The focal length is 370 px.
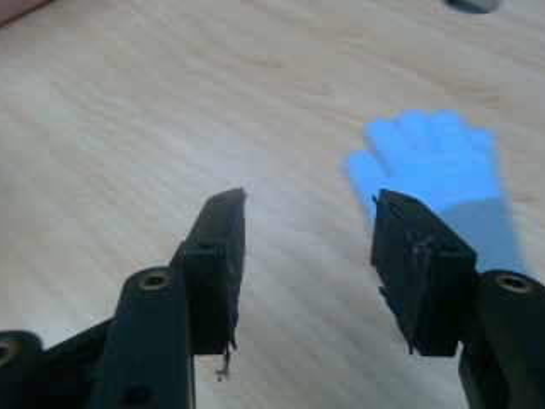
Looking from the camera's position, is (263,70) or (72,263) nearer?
(72,263)

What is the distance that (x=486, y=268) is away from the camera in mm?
162

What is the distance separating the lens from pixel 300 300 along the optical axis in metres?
0.173

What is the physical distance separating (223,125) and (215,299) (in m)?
0.169

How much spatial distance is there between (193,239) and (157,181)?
5.47 inches

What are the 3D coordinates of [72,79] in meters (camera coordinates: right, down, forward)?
(-0.138, -0.087, 0.254)

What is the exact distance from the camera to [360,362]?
159 mm

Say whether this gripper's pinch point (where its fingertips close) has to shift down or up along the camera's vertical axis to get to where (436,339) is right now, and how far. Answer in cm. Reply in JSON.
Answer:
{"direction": "down", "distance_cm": 2.0}

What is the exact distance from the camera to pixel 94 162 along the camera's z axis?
0.712 ft

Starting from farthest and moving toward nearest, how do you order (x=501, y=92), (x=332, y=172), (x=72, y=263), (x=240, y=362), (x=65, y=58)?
(x=65, y=58) > (x=501, y=92) > (x=332, y=172) > (x=72, y=263) > (x=240, y=362)

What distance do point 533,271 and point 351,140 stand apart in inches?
4.55

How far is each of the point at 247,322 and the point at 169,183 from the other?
9.1 cm

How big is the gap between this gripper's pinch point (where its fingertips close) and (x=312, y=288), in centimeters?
7.2

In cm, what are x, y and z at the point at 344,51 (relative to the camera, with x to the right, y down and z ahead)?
(5.2, -11.0, 26.6)

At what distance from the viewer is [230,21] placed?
287 mm

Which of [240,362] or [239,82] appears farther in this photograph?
[239,82]

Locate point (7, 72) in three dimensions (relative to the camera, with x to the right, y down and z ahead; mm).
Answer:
(-187, -93, 259)

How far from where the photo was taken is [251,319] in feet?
0.556

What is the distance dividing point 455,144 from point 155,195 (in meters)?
0.170

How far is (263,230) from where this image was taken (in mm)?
192

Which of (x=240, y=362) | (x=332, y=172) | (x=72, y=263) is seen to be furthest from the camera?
(x=332, y=172)

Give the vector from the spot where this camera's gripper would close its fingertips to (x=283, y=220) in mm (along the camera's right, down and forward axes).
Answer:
(-3, 0, 83)

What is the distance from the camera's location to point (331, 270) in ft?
0.592

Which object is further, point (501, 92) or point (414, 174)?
point (501, 92)

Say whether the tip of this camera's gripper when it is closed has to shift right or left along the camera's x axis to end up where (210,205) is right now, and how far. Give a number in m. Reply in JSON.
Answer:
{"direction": "left", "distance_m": 0.026}

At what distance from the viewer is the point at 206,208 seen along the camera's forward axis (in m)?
0.096

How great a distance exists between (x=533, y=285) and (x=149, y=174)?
7.46 inches
